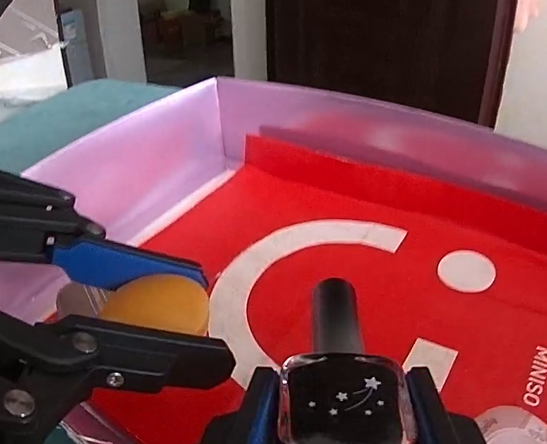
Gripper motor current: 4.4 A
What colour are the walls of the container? The container's walls are a pale purple.
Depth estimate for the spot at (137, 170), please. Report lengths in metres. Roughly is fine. approx. 0.28 meters
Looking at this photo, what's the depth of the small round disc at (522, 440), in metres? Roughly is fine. approx. 0.11 meters
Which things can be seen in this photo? Container, printed lining, gripper jaws, rounded object, dark item with stars, doorway
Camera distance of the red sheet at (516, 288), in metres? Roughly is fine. approx. 0.20 meters
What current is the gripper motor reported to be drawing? The gripper motor is drawing 4.4 A.
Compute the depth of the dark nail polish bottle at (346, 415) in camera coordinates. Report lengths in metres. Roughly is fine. approx. 0.09 meters
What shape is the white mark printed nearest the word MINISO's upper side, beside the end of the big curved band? A round dot
